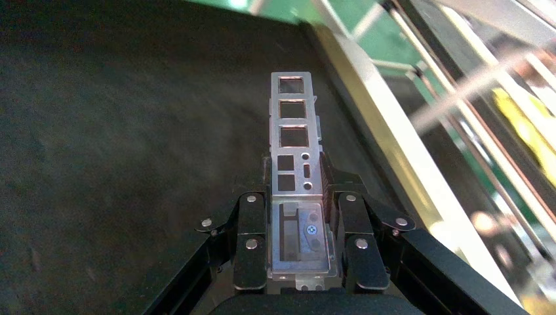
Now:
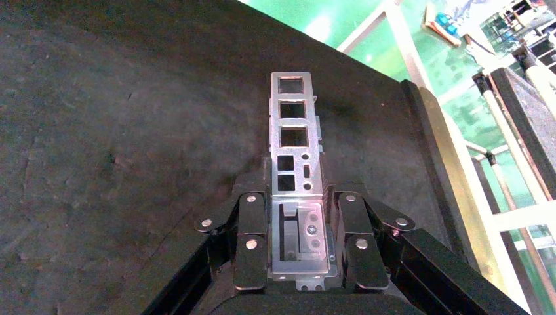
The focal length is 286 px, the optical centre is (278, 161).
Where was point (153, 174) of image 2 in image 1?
[75, 158]
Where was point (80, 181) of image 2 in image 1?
[14, 177]
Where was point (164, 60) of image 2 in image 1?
[52, 66]
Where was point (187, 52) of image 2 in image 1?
[72, 54]
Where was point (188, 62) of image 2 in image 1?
[76, 63]
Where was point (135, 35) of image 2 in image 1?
[16, 51]
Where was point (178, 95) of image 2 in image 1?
[76, 92]
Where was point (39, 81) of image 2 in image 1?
out of view
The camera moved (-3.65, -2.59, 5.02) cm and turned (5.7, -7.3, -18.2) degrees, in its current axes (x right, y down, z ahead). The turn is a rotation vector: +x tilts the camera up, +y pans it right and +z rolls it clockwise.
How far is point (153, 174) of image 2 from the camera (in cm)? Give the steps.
Same point in image 1: (75, 158)
Lens distortion: small
With the camera's turn undone = (75, 158) rotated by (-5.7, 7.3, 18.2) degrees = (132, 132)
Parallax in y = 132 − 174 = -42 px
Pixels from centre = 132 − 161 = -29 px
Depth = (focal length × move down − pixels from centre × move ahead) / parallax = (286 × (-2.59) − (-29) × 5.02) / (-42) = (-740.74 − (-145.58)) / (-42) = -595.16 / (-42) = 14.2 cm
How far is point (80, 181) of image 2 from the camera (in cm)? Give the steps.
Same point in image 1: (14, 177)
Lens distortion: small
With the camera's turn undone = (14, 177) rotated by (-5.7, 7.3, 18.2) degrees = (78, 132)
Parallax in y = 132 − 181 = -49 px
Pixels from centre = 132 − 161 = -29 px
Depth = (focal length × move down − pixels from centre × move ahead) / parallax = (286 × (-2.59) − (-29) × 5.02) / (-49) = (-740.74 − (-145.58)) / (-49) = -595.16 / (-49) = 12.1 cm
